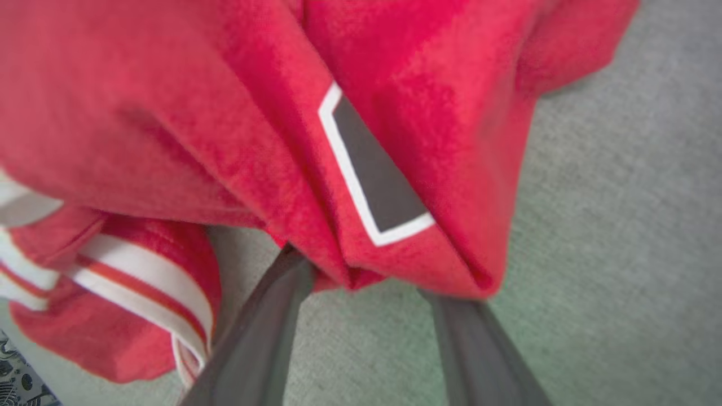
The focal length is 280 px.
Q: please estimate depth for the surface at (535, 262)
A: The camera sees the surface at (535, 262) at a depth of 0.091 metres.
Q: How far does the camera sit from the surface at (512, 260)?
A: Along the camera's viewing axis, the surface at (512, 260) is 0.091 metres out.
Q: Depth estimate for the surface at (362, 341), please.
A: Looking through the camera, the surface at (362, 341) is about 0.096 metres away.
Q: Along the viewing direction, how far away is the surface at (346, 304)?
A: In camera coordinates, the surface at (346, 304) has a depth of 0.098 metres.
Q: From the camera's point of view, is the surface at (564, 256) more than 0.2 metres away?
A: No.
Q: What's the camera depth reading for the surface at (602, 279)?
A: From where the picture was taken, the surface at (602, 279) is about 0.088 metres away.
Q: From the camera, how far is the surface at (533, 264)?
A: Looking through the camera, the surface at (533, 264) is about 0.091 metres away.
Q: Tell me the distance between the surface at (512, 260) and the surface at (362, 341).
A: The estimated distance from the surface at (362, 341) to the surface at (512, 260) is 0.058 metres.
